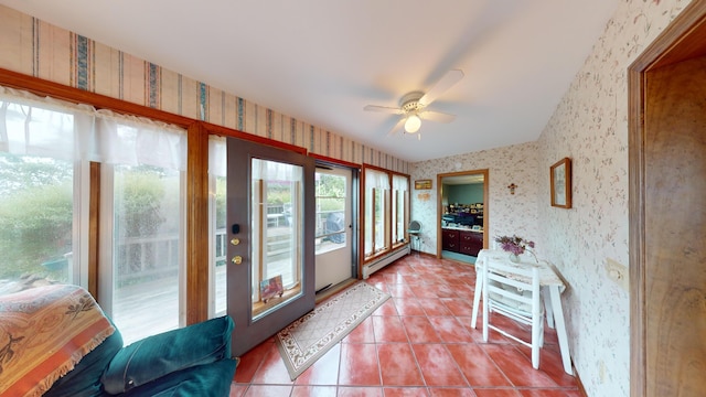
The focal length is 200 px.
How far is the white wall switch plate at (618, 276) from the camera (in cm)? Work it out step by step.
Edges: (607, 258), (627, 291)
Real size: about 19.2 cm
Apparent size = sqrt((627 - 607)^2 + (291 - 258)^2) = 39 px
Depth = focal length * real size / apparent size = 200 * 19.2 / 39 = 98.5 cm
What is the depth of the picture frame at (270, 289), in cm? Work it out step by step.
Edges: (281, 275), (263, 302)
Real size: about 33.3 cm
Apparent size = sqrt((281 - 263)^2 + (302 - 275)^2) = 32 px
Depth = focal length * real size / apparent size = 200 * 33.3 / 32 = 208.1 cm
